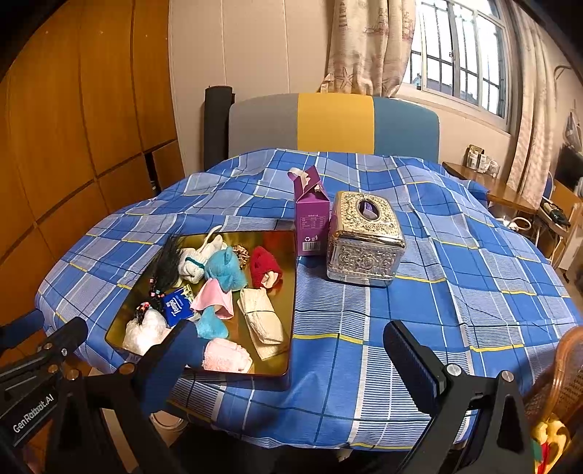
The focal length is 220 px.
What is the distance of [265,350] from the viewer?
0.274 m

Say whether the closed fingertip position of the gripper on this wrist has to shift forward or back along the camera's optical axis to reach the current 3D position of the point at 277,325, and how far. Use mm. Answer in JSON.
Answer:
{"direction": "forward", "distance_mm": 158}

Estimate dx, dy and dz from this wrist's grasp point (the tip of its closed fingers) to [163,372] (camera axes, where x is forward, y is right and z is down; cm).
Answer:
(-6.0, -5.1, 1.0)

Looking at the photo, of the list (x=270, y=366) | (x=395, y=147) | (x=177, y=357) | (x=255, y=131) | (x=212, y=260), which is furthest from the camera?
(x=255, y=131)

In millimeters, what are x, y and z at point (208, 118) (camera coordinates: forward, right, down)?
(1100, -488, -818)

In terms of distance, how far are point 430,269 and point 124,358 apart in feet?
1.928

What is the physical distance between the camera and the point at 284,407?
22.5 centimetres

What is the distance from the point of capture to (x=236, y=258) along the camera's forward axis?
34.7cm

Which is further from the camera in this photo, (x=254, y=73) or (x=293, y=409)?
(x=254, y=73)

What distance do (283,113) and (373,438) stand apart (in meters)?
1.230

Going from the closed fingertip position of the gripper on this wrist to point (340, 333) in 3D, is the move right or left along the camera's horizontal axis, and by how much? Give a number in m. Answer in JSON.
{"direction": "right", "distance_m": 0.070}

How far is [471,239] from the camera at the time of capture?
483 millimetres

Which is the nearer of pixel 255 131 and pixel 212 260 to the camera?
pixel 212 260

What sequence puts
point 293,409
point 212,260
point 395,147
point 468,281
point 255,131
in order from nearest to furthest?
point 293,409, point 212,260, point 468,281, point 395,147, point 255,131

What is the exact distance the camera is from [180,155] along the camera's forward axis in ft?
4.578

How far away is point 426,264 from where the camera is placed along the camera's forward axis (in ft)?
1.372

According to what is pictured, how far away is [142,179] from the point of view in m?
1.058

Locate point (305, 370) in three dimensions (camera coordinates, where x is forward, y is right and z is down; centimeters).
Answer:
(25.5, 2.0, 14.5)

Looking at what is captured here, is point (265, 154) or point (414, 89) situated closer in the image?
point (265, 154)

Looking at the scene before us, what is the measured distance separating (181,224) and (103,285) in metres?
0.278

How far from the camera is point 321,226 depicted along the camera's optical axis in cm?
40.4

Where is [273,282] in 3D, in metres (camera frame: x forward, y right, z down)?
(0.368, -0.027, 0.045)

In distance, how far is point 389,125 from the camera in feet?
2.971

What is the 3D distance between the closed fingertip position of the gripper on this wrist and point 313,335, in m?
0.194

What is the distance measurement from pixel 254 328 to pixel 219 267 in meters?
0.108

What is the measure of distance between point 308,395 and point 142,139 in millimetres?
1430

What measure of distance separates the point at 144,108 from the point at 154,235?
1.005m
